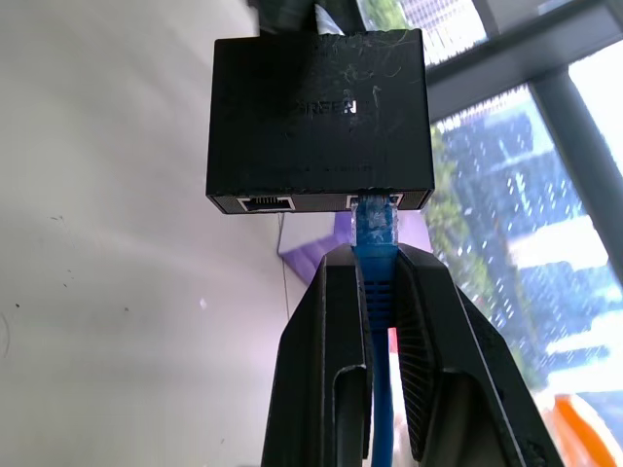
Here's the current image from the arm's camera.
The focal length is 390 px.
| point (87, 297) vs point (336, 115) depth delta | 3 in. |
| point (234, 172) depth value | 4 in. |
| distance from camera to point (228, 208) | 4 in. |
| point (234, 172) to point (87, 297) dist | 5 in. |
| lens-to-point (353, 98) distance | 4 in. |
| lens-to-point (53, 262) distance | 7 in. |
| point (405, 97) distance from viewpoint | 4 in. |
